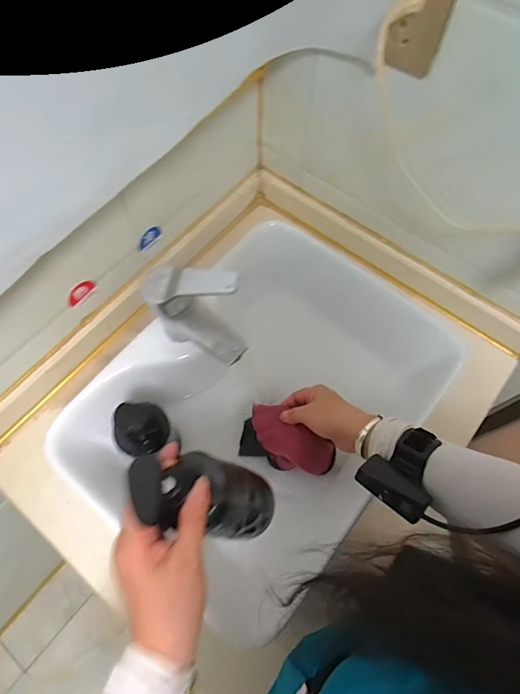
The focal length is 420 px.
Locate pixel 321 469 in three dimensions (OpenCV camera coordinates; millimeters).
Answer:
(85, 170, 572)

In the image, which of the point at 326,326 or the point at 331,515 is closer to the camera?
the point at 331,515

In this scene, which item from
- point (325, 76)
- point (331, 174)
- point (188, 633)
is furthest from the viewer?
point (331, 174)

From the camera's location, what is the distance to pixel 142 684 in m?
0.277

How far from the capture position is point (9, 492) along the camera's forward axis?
615 mm

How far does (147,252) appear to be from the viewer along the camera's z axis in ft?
2.205

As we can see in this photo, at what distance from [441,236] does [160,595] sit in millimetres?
599

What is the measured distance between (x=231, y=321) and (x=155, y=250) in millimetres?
169

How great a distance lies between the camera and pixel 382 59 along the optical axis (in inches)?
19.36

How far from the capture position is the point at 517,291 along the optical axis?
24.51 inches

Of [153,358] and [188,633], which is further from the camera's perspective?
[153,358]

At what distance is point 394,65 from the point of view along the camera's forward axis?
1.623ft

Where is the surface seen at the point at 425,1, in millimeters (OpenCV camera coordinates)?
(171, -355, 439)

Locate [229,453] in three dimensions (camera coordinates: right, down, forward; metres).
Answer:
(-0.045, 0.157, 0.609)

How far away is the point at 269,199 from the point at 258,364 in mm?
360

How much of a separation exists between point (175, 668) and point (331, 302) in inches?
19.47

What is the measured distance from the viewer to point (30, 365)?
0.616 meters

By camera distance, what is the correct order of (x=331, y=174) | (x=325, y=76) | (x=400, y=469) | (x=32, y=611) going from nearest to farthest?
(x=400, y=469) → (x=325, y=76) → (x=331, y=174) → (x=32, y=611)

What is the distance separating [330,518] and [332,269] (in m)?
0.364

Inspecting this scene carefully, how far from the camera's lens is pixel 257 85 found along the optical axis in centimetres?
66.0

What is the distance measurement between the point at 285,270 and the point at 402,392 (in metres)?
0.255

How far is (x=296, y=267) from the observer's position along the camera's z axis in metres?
0.652

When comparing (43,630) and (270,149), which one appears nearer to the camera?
(270,149)
